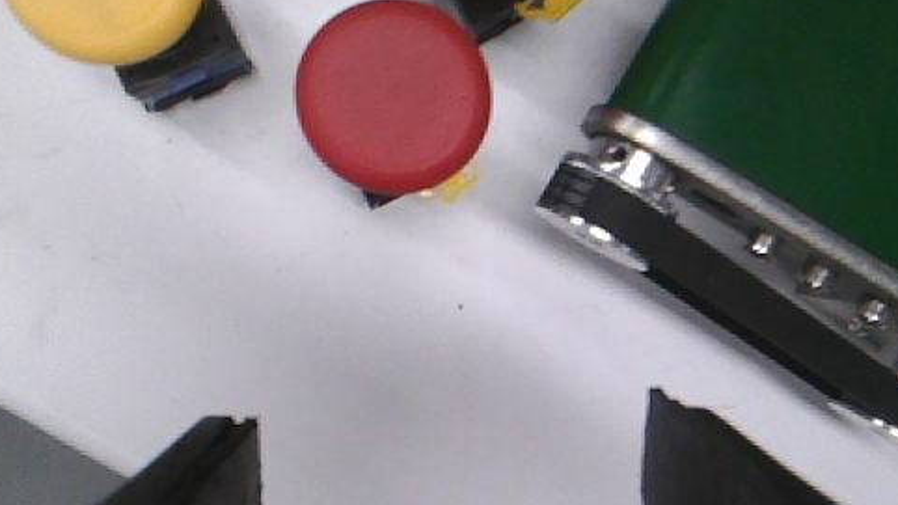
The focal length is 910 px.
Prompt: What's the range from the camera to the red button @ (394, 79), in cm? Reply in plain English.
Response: The distance from the camera to the red button @ (394, 79) is 17.5 cm.

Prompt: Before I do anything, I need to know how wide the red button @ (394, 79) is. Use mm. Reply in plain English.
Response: To grasp the red button @ (394, 79), the gripper must open about 37 mm.

